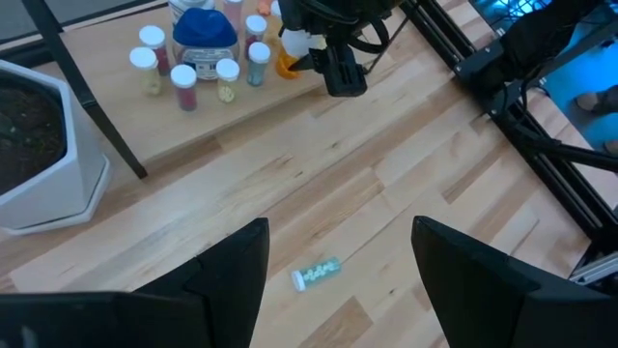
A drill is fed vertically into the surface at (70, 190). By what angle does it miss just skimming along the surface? 4 degrees.
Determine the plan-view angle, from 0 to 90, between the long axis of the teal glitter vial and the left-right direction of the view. 19 degrees.
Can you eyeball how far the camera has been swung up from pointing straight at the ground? 25 degrees.
